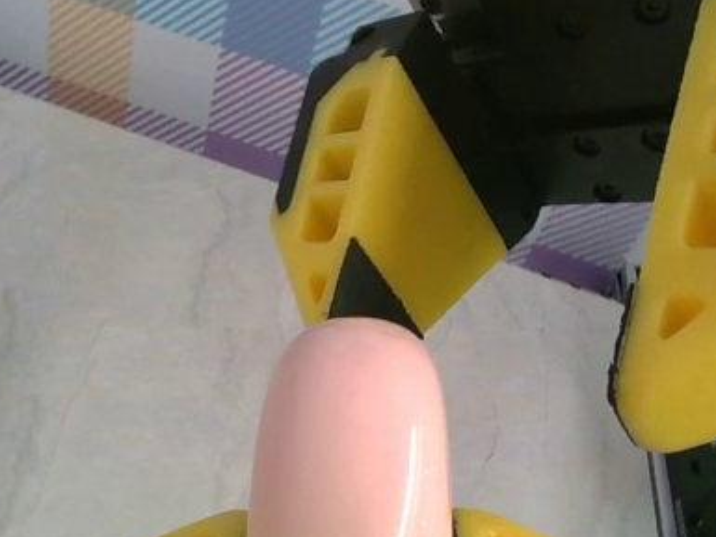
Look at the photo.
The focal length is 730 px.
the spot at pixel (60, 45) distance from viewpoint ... 73.0 cm
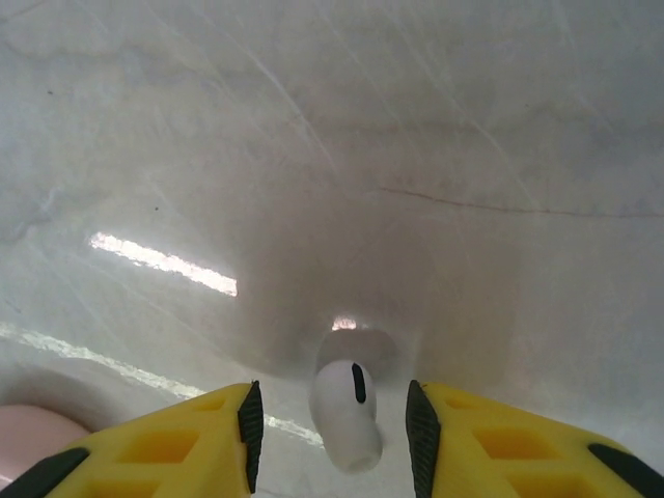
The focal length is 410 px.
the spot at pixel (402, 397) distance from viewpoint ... 9.9 cm
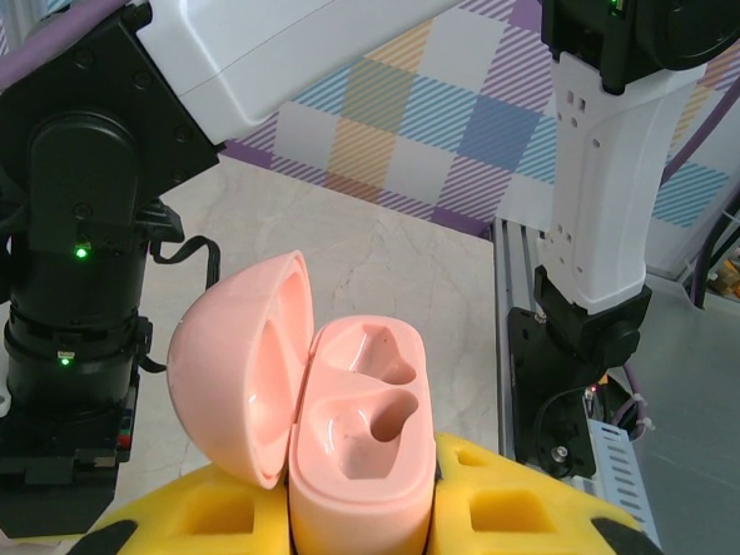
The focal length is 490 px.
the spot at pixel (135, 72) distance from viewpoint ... 15.9 cm
